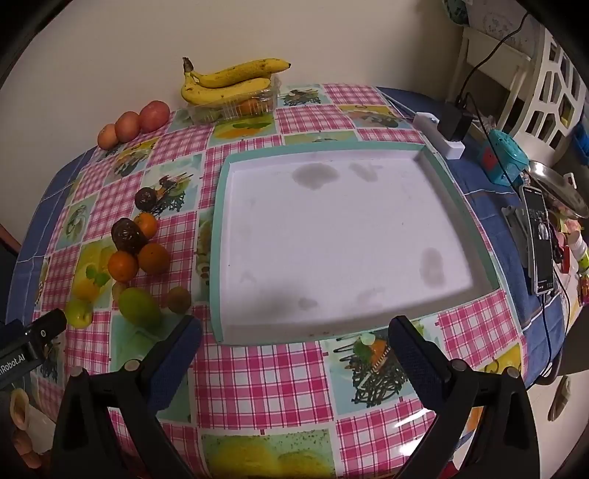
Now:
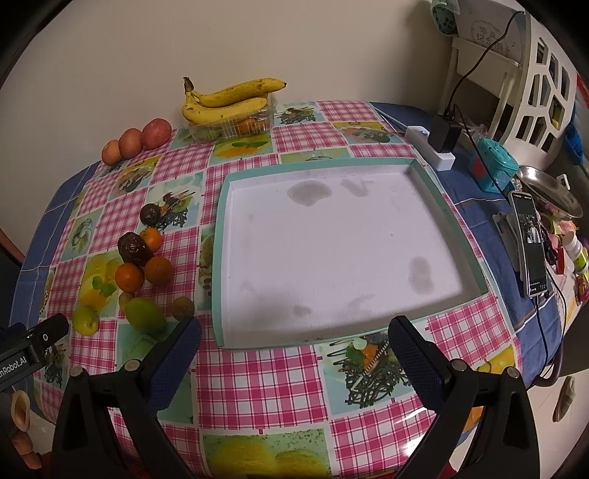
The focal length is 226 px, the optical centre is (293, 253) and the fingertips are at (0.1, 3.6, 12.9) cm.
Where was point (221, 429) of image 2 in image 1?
[220, 428]
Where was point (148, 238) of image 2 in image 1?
[142, 224]
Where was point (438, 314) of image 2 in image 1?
[448, 309]
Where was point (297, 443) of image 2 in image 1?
[300, 444]
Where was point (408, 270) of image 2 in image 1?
[419, 262]
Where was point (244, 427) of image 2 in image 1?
[245, 427]
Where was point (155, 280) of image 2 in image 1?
[150, 269]
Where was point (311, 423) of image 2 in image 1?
[316, 423]
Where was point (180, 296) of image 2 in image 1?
[176, 286]
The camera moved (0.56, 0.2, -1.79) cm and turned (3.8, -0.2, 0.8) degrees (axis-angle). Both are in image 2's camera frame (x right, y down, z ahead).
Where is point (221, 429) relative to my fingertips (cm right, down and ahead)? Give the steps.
Same point in image 1: (220, 428)
Lens distortion: large, but it has little effect on this depth
Corrected for the turn = (220, 428) rotated by (-3.8, 0.2, -0.8) degrees = (219, 454)
Shift in y = 454 - 429 = 25 px
Pixels from centre = 454 - 253 = 201 px
Depth = (focal length * move down - pixels from centre * move ahead) / shift = (226 * 0.2 - 201 * (-1.79)) / 25 = (45.2 - (-359.79)) / 25 = 404.99 / 25 = 16.2 cm
Right of the camera ≈ -7.0 cm
Down from the camera ≈ 17.1 cm
Offset = (right, down, depth) - fingertips = (-7.0, 17.1, 16.2) - (0.1, 3.6, 12.9) = (-7.1, 13.5, 3.3) cm
Between the fingers? no
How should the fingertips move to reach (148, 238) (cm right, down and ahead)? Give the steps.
Same point in image 1: (142, 224)
Lens distortion: too large to triangulate
Depth ≈ 25.2 cm
Right of the camera ≈ -19.0 cm
Down from the camera ≈ -2.0 cm
Offset = (right, down, depth) - fingertips = (-19.0, -2.0, 25.2) - (0.1, 3.6, 12.9) = (-19.1, -5.6, 12.3) cm
Between the fingers? no
